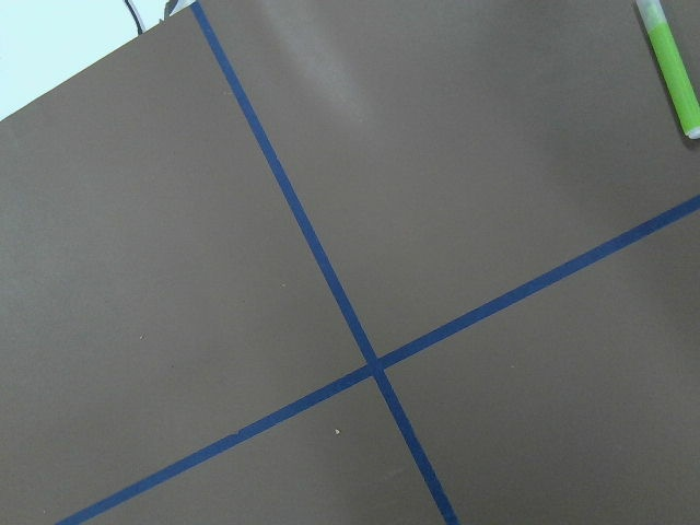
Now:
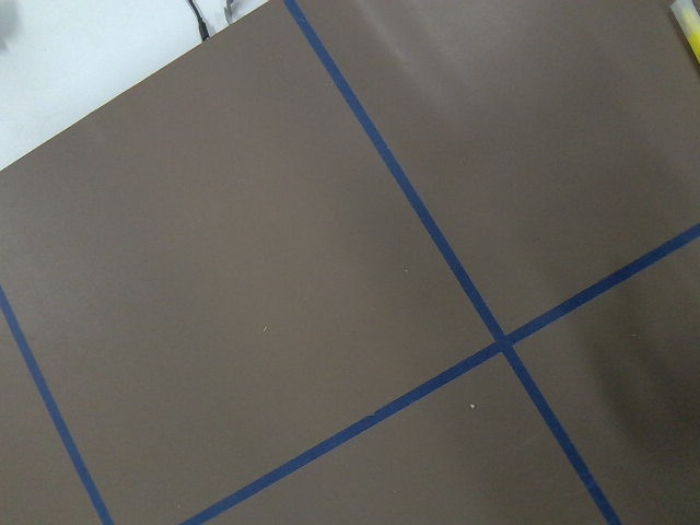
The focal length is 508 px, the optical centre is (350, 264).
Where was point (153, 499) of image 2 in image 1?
[25, 499]
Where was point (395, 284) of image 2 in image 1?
[273, 299]
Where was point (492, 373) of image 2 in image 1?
[361, 397]
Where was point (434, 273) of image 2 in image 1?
[312, 290]
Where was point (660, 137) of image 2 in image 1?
[552, 160]
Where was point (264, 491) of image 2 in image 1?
[128, 501]
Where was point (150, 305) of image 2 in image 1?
[41, 306]
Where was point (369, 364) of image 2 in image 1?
[240, 379]
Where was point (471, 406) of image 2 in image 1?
[337, 431]
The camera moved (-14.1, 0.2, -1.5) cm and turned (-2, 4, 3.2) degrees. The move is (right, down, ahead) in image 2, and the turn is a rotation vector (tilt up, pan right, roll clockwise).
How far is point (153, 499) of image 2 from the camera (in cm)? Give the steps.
Same point in image 1: (25, 499)
Lens distortion: small
With the camera's turn undone = (25, 499) rotated by (2, -4, -3.2) degrees = (-8, 508)
Disparity in x = -8 - 153 = -161 px
Pixels from centre = -8 - 350 = -358 px
Depth = (focal length × move right - pixels from centre × move ahead) / disparity = (508 × (-14.1) - (-358) × (-1.5)) / (-161) = (-7162.8 - 537) / (-161) = -7699.8 / (-161) = 47.8 cm
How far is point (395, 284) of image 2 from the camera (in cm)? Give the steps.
Same point in image 1: (273, 299)
Lens distortion: small
With the camera's turn undone = (273, 299) rotated by (2, -4, -3.2) degrees = (238, 287)
Disparity in x = 238 - 395 = -157 px
Pixels from centre = 238 - 350 = -112 px
Depth = (focal length × move right - pixels from centre × move ahead) / disparity = (508 × (-14.1) - (-112) × (-1.5)) / (-157) = (-7162.8 - 168) / (-157) = -7330.8 / (-157) = 46.7 cm
